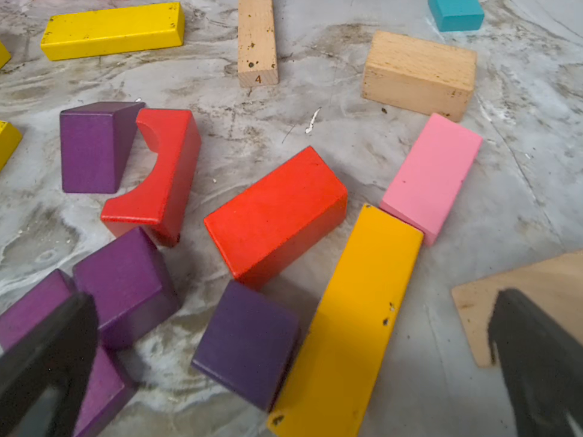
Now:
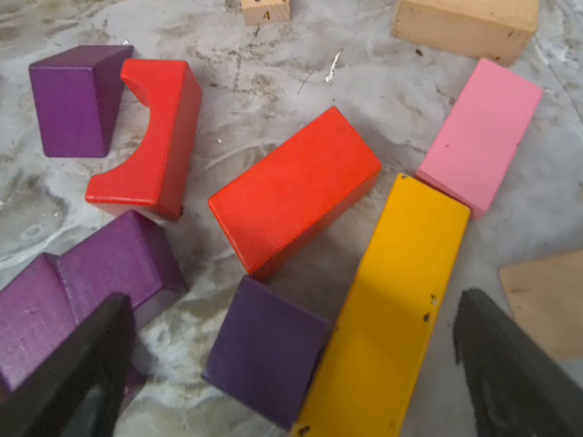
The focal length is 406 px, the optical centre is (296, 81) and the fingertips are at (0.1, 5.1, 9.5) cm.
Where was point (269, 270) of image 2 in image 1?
[253, 280]
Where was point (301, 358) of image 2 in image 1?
[276, 346]
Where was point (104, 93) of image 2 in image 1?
[120, 138]
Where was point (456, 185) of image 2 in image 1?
[411, 213]
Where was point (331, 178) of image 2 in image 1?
[305, 202]
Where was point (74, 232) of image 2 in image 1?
[84, 254]
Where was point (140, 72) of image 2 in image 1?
[152, 118]
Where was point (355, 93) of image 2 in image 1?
[331, 143]
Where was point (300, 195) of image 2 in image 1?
[279, 215]
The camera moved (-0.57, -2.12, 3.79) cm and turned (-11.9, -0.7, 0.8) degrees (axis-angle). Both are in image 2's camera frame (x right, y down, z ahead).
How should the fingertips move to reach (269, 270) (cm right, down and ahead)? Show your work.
Match in image 1: (253, 280)
Lens distortion: small
Without the rotation = (253, 280) rotated by (11.9, 0.7, -0.8) degrees = (263, 184)
Parallax in y = 184 - 270 = -86 px
Pixels from centre = 184 - 81 = 103 px
Depth = (focal length * move down - pixels from centre * move ahead) / parallax = (406 * (-2.12) - 103 * 3.79) / (-86) = (-860.72 - 390.37) / (-86) = -1251.09 / (-86) = 14.5 cm
Right of the camera ≈ -1.0 cm
Down from the camera ≈ 6.3 cm
From the fingertips = (right, down, depth) - fingertips = (-1.0, 6.3, 14.5) - (0.1, 5.1, 9.5) = (-1.1, 1.2, 5.0) cm
Between the fingers? no
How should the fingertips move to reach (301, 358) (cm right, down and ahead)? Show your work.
Match in image 1: (276, 346)
Lens distortion: small
Without the rotation = (276, 346) rotated by (11.9, 0.7, -0.8) degrees = (286, 239)
Parallax in y = 239 - 358 = -119 px
Pixels from centre = 239 - 81 = 158 px
Depth = (focal length * move down - pixels from centre * move ahead) / parallax = (406 * (-2.12) - 158 * 3.79) / (-119) = (-860.72 - 598.82) / (-119) = -1459.54 / (-119) = 12.3 cm
Right of the camera ≈ 0.1 cm
Down from the camera ≈ 7.8 cm
From the fingertips = (right, down, depth) - fingertips = (0.1, 7.8, 12.3) - (0.1, 5.1, 9.5) = (0.0, 2.7, 2.8) cm
Between the fingers? no
